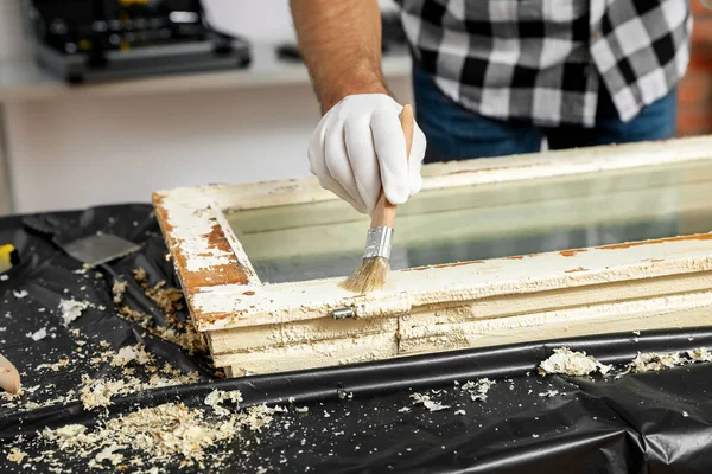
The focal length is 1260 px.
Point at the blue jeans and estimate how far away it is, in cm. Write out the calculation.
Pixel: (520, 135)
Edge pixels: (418, 123), (674, 128)
Apparent span = √((674 - 418)² + (128 - 123)²) = 256 px
Actual span ≈ 35.8 cm
Distance = focal length × actual span / apparent span = 1260 × 35.8 / 256 = 176.2 cm
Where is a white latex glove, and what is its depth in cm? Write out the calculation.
Pixel: (366, 152)
Edge pixels: (331, 108), (406, 200)
Apparent span = √((406 - 331)² + (200 - 108)²) = 119 px
Actual span ≈ 11.9 cm
Distance = focal length × actual span / apparent span = 1260 × 11.9 / 119 = 126.0 cm
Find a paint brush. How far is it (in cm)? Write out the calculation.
Pixel: (380, 232)
Edge pixels: (363, 292), (411, 107)
Apparent span = √((411 - 363)² + (292 - 107)²) = 191 px
Actual span ≈ 18.4 cm
Distance = focal length × actual span / apparent span = 1260 × 18.4 / 191 = 121.4 cm
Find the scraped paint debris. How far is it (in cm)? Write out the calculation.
Pixel: (572, 364)
Edge pixels: (539, 364), (612, 366)
Apparent span = √((612 - 539)² + (366 - 364)²) = 73 px
Actual span ≈ 7.0 cm
Distance = focal length × actual span / apparent span = 1260 × 7.0 / 73 = 120.8 cm
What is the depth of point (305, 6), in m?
1.483
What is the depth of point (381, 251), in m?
1.207
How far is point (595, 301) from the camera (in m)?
1.261
